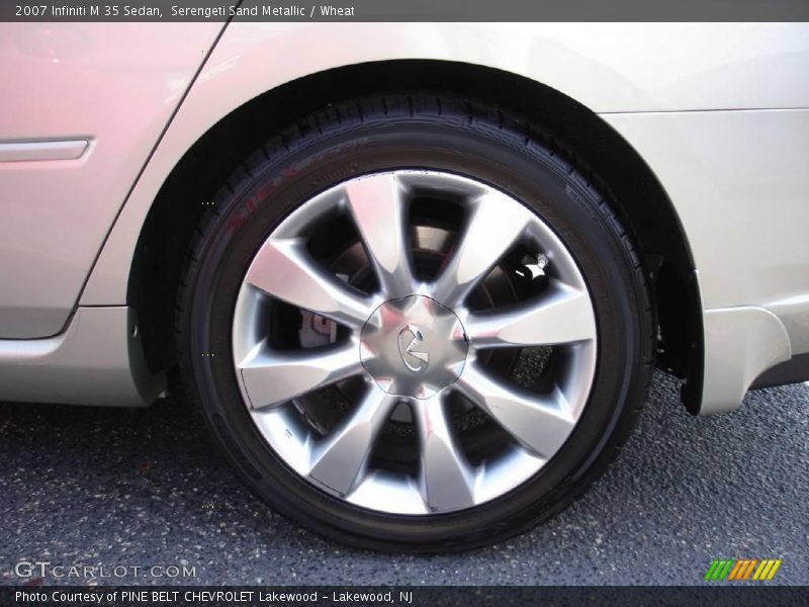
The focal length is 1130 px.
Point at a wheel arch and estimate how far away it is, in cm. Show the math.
Location: (446, 80)
Edges: (167, 177), (672, 205)
Size in the image = √((672 - 167)² + (205 - 177)²) = 506 px
True size ≈ 72.5 cm
Depth = focal length × true size / size in the image = 1130 × 72.5 / 506 = 161.9 cm
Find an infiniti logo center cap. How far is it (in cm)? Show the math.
Location: (414, 346)
Edges: (362, 339), (465, 354)
Size in the image = √((465 - 362)² + (354 - 339)²) = 104 px
True size ≈ 14.8 cm
Depth = focal length × true size / size in the image = 1130 × 14.8 / 104 = 160.8 cm
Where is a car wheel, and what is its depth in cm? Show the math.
Location: (416, 326)
Edges: (197, 249), (638, 403)
Size in the image = √((638 - 197)² + (403 - 249)²) = 467 px
True size ≈ 66.6 cm
Depth = focal length × true size / size in the image = 1130 × 66.6 / 467 = 161.2 cm
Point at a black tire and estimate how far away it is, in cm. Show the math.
Location: (447, 151)
Edges: (204, 220), (645, 385)
Size in the image = √((645 - 204)² + (385 - 220)²) = 471 px
True size ≈ 65.7 cm
Depth = focal length × true size / size in the image = 1130 × 65.7 / 471 = 157.6 cm
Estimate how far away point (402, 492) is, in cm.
167.2
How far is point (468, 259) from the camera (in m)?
1.576
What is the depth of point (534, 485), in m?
1.643
